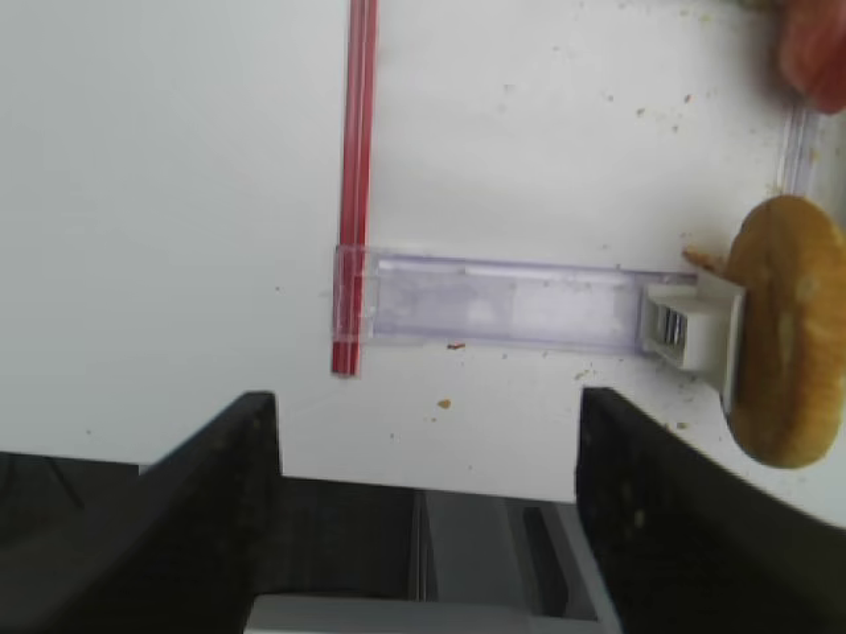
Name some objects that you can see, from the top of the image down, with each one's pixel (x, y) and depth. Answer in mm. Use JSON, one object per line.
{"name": "red strip", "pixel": [358, 91], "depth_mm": 245}
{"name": "round brown bread", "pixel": [788, 255], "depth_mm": 185}
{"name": "white plastic block", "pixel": [697, 329], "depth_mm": 211}

